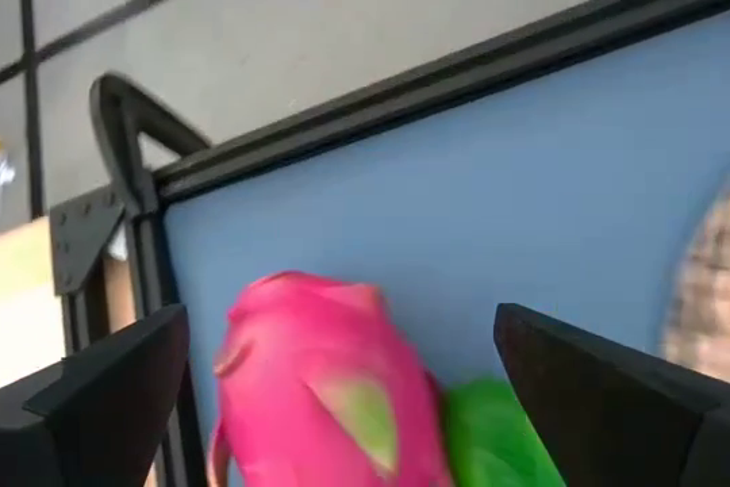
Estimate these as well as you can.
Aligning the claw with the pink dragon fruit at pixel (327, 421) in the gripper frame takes 0.2 cm left and 5.2 cm down.
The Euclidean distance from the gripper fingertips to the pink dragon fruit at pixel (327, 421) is 5.8 cm.
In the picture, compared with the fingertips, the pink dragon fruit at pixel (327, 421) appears lower.
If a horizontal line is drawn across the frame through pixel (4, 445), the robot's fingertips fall above it.
